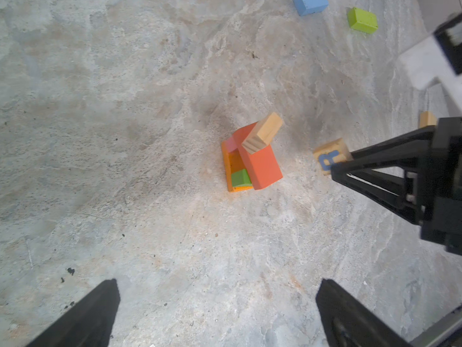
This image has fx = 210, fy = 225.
Taken left-right from the claw, the blue letter at [328, 158] is located 122 millimeters right.
Counting only the direction the gripper points, the blue letter at [328, 158] is ahead of the jaw tips by 150 millimeters.
